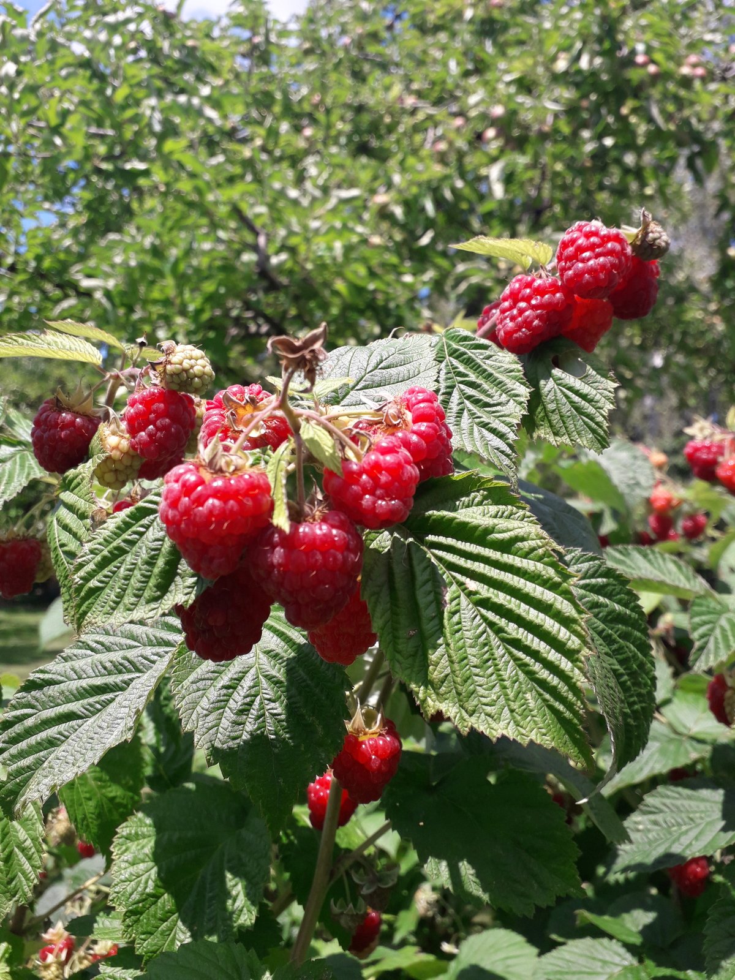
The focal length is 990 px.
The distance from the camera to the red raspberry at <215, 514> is 17.2 centimeters.
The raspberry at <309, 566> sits 17.2 centimeters from the camera.
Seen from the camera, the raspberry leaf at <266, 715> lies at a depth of 21.5 centimeters.
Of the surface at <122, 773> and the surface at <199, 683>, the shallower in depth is the surface at <199, 683>.
